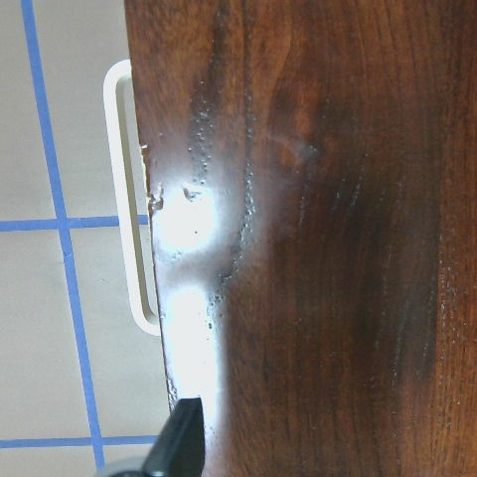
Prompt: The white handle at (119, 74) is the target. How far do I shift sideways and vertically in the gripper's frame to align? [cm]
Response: Left 11.9 cm / up 14.0 cm

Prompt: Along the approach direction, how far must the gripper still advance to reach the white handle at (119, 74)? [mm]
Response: 118 mm

